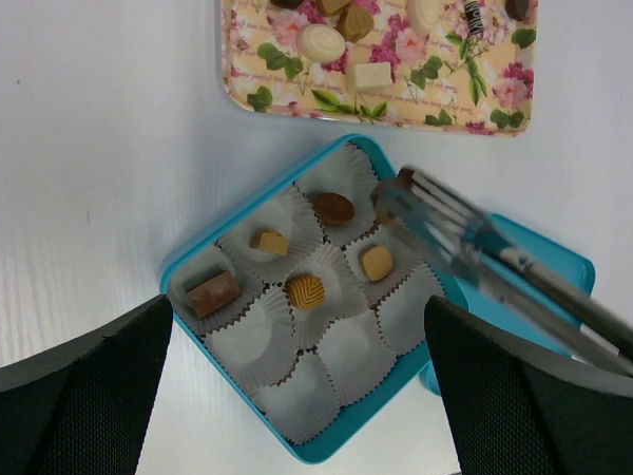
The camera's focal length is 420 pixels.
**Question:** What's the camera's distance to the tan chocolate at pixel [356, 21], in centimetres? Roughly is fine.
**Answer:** 32 centimetres

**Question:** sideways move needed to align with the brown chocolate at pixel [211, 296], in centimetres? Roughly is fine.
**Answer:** left by 6 centimetres

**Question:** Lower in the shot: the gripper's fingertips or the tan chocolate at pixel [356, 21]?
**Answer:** the gripper's fingertips

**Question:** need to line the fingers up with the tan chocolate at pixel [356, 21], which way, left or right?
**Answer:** right

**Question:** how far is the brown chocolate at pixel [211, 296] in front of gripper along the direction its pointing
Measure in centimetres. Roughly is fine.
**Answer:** 9 centimetres

